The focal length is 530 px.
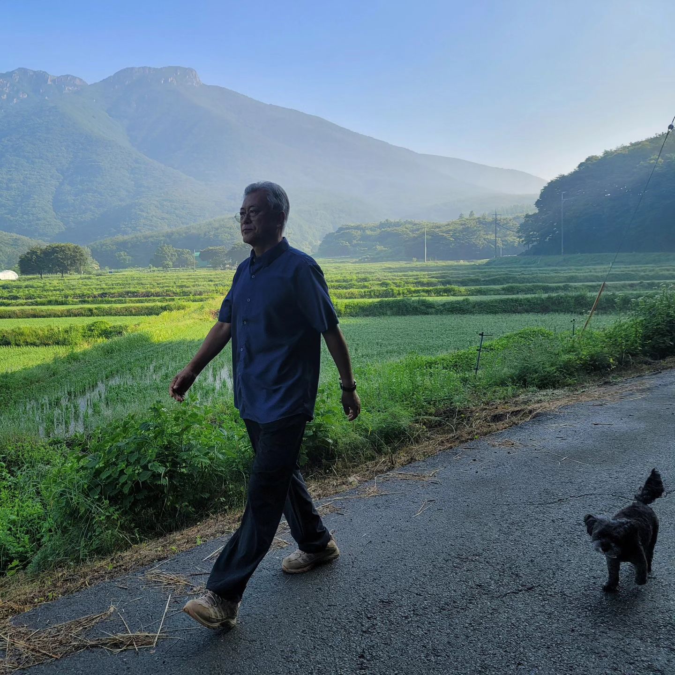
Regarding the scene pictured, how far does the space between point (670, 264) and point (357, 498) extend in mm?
23839

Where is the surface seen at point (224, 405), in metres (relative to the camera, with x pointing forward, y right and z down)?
(7.75, -1.65, 0.99)

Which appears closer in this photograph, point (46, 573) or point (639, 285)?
point (46, 573)

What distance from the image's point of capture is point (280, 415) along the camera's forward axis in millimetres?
2219

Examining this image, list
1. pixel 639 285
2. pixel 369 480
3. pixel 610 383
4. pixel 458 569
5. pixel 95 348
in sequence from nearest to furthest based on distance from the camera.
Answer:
pixel 458 569 → pixel 369 480 → pixel 610 383 → pixel 95 348 → pixel 639 285

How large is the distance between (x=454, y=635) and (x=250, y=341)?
143 cm

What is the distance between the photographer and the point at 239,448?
13.8 ft

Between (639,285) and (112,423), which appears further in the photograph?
(639,285)

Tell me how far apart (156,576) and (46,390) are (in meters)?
8.50

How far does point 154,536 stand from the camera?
3492 millimetres

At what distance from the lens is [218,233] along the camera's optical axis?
64.6m

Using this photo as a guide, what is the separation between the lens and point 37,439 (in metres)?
6.84

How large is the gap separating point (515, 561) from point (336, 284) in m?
29.8

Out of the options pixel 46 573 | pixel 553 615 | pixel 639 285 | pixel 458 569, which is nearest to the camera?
pixel 553 615

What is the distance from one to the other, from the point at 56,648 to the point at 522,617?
1872 mm

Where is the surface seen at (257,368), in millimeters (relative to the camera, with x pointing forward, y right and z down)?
(2285, -345, 132)

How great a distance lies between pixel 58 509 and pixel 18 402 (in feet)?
22.0

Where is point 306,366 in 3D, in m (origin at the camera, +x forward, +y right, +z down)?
(2.31, -0.14, 0.13)

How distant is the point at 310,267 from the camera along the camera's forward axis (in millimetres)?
2256

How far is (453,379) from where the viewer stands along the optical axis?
6.45 meters

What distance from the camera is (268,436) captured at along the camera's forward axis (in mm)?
2236

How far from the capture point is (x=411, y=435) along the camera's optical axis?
491 cm

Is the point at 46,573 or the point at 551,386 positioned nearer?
the point at 46,573
